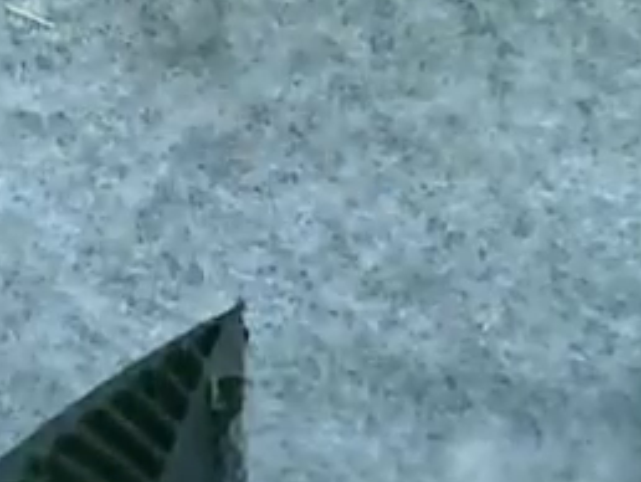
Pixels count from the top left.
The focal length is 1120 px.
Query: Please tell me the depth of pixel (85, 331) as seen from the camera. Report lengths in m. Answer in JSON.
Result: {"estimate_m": 0.139}
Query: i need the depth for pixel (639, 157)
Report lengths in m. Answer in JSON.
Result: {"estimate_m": 0.131}
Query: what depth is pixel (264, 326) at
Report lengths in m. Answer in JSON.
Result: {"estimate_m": 0.136}
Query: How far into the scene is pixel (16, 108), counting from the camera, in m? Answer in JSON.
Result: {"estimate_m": 0.139}
